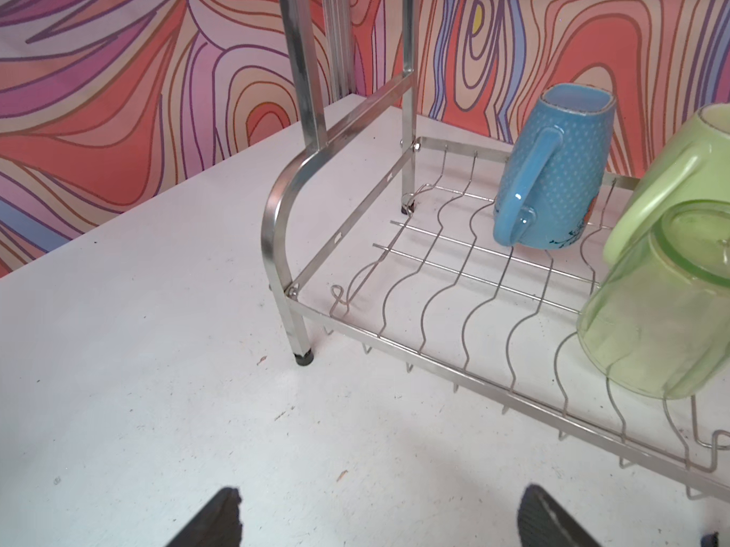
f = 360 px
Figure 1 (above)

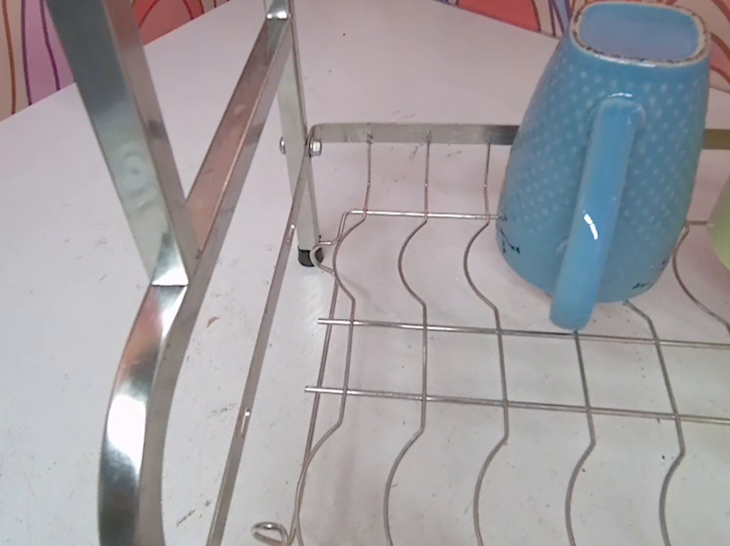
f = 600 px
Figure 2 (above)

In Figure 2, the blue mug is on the right.
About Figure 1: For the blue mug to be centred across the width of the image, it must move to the left.
